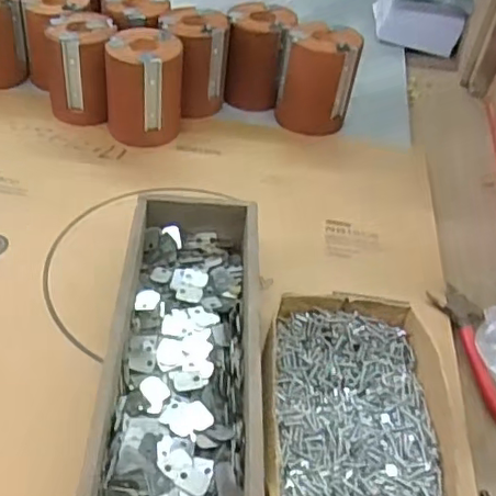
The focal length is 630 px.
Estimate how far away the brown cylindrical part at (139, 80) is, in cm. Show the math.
Edge pixels: (144, 28), (144, 147)
Actual span: about 12.8 cm
Apparent span = 147 - 28 = 119 px
Distance from the camera = focal length * actual span / apparent span = 630 * 12.8 / 119 = 67.8 cm
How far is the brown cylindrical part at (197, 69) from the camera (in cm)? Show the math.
Edge pixels: (187, 6), (213, 114)
Actual span: about 12.5 cm
Apparent span = sqrt((213 - 187)^2 + (114 - 6)^2) = 111 px
Distance from the camera = focal length * actual span / apparent span = 630 * 12.5 / 111 = 70.9 cm
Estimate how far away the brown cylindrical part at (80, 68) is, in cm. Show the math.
Edge pixels: (81, 11), (81, 125)
Actual span: about 12.6 cm
Apparent span = 125 - 11 = 114 px
Distance from the camera = focal length * actual span / apparent span = 630 * 12.6 / 114 = 69.6 cm
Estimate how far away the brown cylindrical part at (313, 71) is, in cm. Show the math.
Edge pixels: (325, 22), (304, 134)
Actual span: about 12.5 cm
Apparent span = sqrt((325 - 304)^2 + (134 - 22)^2) = 114 px
Distance from the camera = focal length * actual span / apparent span = 630 * 12.5 / 114 = 69.1 cm
